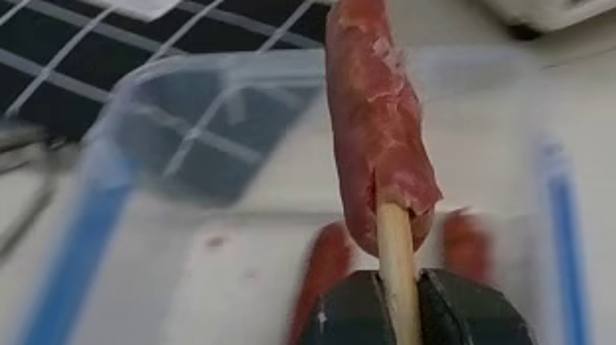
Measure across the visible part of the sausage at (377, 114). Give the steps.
Real size ≈ 1.5 cm
Edge pixels: (332, 124), (419, 105)
Size in pixels = √((419 - 332)² + (124 - 105)²) = 89 px
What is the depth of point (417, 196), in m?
0.11
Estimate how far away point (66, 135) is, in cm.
29.0
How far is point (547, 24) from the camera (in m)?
0.30
